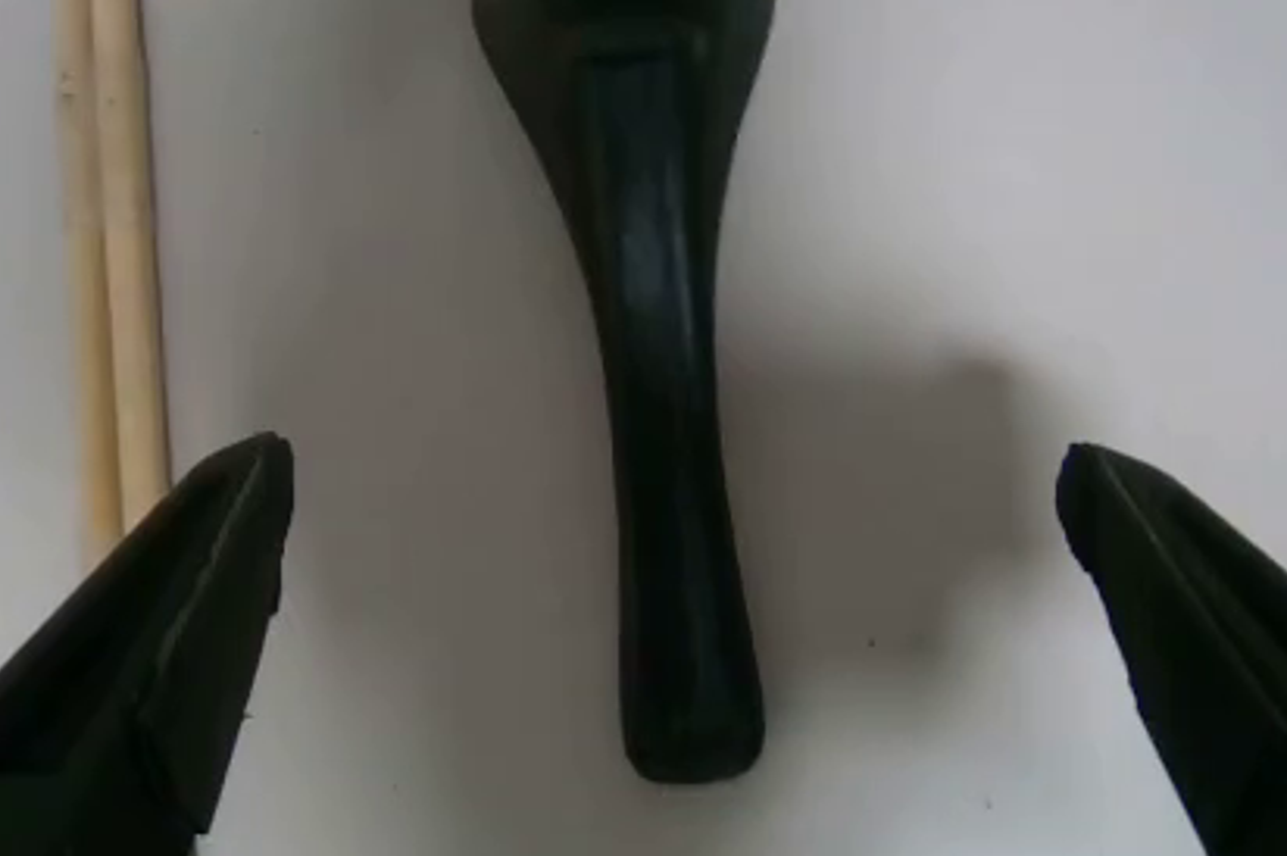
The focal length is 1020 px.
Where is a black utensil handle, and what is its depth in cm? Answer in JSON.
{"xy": [691, 698], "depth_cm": 16.5}
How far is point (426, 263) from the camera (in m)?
0.18
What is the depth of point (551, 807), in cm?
17.8
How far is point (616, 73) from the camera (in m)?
0.15
